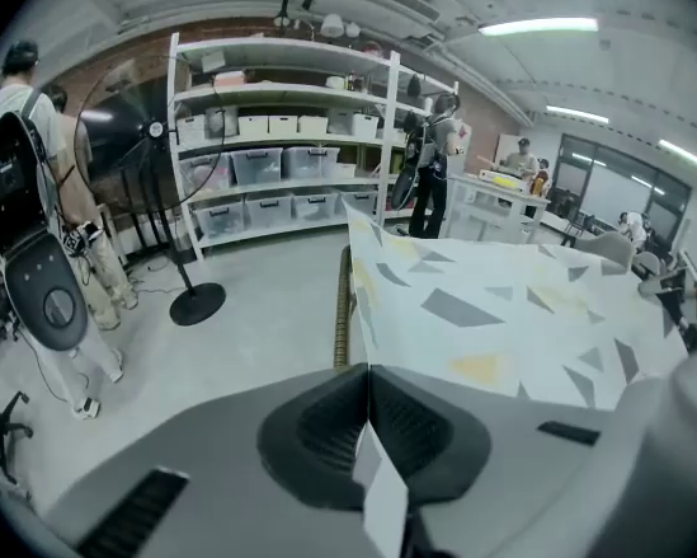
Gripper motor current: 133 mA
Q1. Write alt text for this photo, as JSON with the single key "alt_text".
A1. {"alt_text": "Fisheye view from a gripper of a pale cloth with grey and yellow shapes, in a room with white shelving, storage bins, a standing fan and people."}

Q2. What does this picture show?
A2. It is a wide-angle view from a gripper in a workshop-like room, with a patterned cloth in front, shelves of storage bins, a black standing fan and several people in the background.

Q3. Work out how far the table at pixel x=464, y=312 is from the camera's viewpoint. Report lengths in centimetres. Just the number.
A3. 25

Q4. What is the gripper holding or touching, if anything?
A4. The patterned cloth

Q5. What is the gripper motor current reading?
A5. 133 mA

